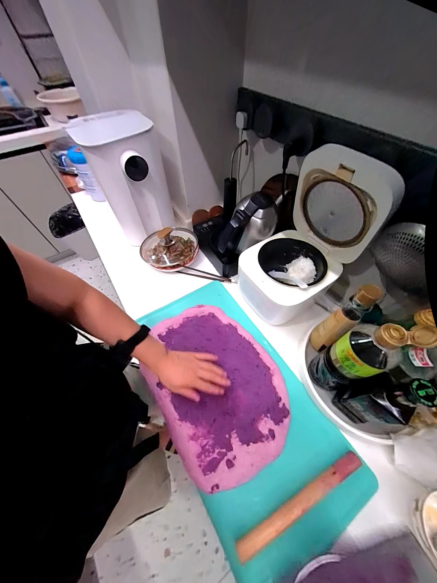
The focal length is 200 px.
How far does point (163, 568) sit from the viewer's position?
33.59 inches

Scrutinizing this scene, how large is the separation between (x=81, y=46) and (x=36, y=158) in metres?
1.186

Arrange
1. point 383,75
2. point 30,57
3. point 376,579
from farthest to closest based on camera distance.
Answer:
point 30,57
point 383,75
point 376,579

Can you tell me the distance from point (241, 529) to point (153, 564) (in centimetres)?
94.7

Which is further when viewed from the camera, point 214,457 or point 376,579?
point 214,457

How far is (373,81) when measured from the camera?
50.6 centimetres

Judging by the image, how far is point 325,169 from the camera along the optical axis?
429 millimetres

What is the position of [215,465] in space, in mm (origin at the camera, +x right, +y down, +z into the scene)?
(-7, 359, 412)

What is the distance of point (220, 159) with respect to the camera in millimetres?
736

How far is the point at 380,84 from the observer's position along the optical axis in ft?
1.682

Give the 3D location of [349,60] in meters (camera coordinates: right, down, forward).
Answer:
(0.308, -0.542, 0.468)

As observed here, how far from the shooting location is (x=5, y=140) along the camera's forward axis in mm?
1378

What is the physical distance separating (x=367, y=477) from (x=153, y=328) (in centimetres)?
58.3

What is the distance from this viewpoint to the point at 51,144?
1.260m

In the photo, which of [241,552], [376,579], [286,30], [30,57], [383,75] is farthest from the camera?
[30,57]

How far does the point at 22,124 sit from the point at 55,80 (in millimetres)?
391

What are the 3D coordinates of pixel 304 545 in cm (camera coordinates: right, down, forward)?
(14.9, 43.8, 34.4)

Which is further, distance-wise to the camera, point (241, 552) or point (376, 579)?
point (241, 552)

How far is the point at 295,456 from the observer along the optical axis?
1.380 feet

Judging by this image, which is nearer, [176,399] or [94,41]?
[176,399]

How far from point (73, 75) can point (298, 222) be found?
0.959 metres

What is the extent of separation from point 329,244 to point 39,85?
7.673 feet

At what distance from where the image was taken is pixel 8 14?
4.313 feet
